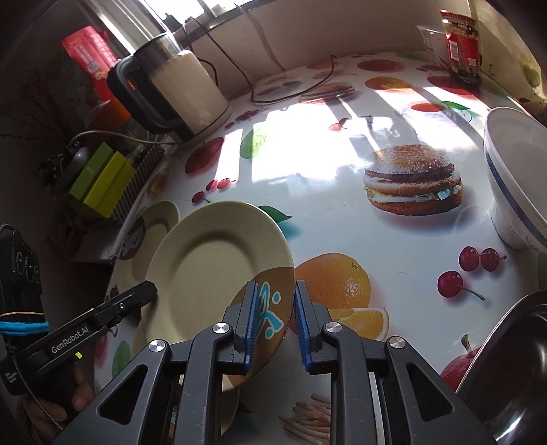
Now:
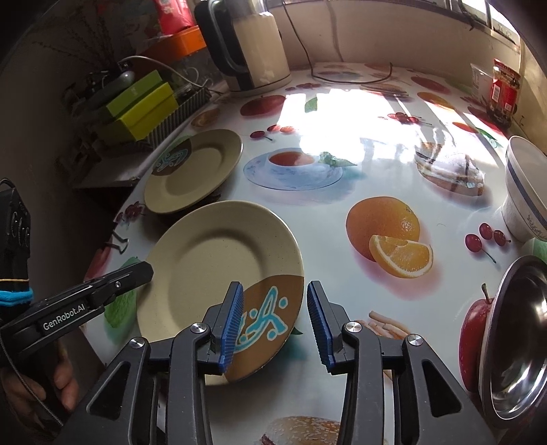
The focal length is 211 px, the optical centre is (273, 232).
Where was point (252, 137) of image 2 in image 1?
[193, 202]
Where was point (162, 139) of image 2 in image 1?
[128, 211]
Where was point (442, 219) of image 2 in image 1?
[403, 264]
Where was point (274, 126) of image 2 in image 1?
[212, 182]
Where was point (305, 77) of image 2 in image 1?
[245, 104]
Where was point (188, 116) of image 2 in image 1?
[146, 180]
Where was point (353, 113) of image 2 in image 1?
[290, 139]
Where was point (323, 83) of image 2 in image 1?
[261, 107]
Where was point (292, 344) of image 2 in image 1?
[246, 420]
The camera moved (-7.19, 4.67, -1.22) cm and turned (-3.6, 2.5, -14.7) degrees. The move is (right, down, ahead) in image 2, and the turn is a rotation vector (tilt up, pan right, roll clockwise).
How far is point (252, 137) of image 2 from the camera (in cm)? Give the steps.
Match in image 1: (193, 202)
Lens distortion: too large to triangulate
Depth by eye ≈ 26.6 cm
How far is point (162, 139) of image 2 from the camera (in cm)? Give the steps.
Match in image 1: (128, 211)
Lens distortion: too large to triangulate
Depth by eye ≈ 36.9 cm
